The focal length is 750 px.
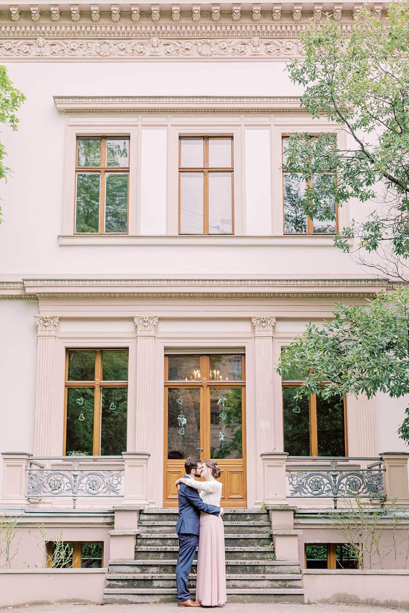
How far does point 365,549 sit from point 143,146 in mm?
8988

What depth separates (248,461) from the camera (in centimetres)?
1441

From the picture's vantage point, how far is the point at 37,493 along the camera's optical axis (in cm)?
1281

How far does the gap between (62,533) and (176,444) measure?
3235 mm

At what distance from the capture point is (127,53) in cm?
1609

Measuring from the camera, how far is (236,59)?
1598cm

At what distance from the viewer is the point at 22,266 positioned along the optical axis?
15180 mm

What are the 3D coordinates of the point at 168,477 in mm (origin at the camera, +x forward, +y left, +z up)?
(14492, 697, -3291)

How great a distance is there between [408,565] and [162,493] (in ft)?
15.4

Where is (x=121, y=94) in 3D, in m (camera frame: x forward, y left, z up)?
(15.88, 1.75, 4.48)

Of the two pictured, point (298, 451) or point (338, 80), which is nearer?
point (338, 80)

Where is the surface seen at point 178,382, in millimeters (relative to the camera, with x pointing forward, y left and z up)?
(14969, 518, -1520)

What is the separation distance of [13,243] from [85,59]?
4284mm

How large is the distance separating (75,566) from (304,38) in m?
9.55

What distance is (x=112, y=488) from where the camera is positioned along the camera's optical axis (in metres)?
12.8

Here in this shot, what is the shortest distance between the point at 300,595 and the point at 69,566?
4445mm

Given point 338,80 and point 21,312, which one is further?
point 21,312

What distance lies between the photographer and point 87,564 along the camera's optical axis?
13078mm

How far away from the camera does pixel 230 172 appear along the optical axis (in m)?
15.8

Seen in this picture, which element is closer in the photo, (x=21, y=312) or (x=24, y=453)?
(x=24, y=453)

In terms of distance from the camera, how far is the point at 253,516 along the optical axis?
1241 cm
